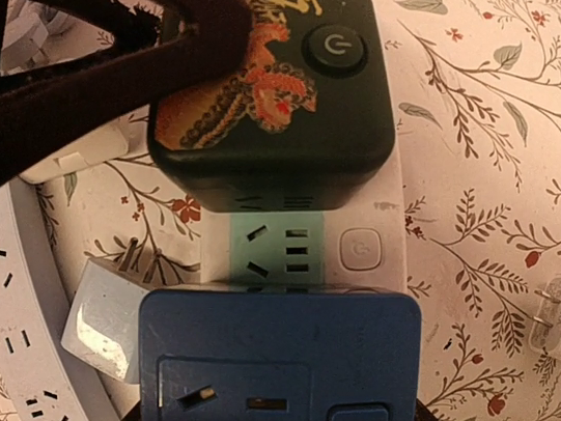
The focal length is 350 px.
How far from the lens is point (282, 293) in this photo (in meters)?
0.07

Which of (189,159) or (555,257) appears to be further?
(555,257)

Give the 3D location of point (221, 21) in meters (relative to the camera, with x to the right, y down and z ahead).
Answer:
(-0.012, -0.038, 0.064)

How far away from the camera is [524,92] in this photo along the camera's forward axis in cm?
16.9

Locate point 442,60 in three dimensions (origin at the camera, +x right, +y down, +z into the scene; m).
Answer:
(0.090, -0.084, 0.171)

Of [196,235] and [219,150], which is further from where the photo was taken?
[196,235]

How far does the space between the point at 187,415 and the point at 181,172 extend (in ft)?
0.17

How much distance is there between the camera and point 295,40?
2.95 inches

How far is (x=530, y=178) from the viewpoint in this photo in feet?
0.53

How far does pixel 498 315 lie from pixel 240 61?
16.6cm

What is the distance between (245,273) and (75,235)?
10.4 centimetres

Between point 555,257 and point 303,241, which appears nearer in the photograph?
point 303,241

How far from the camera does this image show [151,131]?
7.1 cm

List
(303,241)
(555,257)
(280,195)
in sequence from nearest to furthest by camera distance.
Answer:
(280,195)
(303,241)
(555,257)

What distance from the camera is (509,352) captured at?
147mm

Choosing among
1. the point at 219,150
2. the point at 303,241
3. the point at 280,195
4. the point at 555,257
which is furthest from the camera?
the point at 555,257

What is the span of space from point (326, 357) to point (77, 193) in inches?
6.04

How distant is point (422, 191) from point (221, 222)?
0.10m

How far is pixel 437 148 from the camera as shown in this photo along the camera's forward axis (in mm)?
164

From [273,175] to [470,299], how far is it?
132 millimetres

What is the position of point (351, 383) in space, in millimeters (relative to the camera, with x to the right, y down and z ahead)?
(14, 35, 65)

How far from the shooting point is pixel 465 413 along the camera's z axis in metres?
0.14

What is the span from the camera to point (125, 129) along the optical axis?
158 millimetres
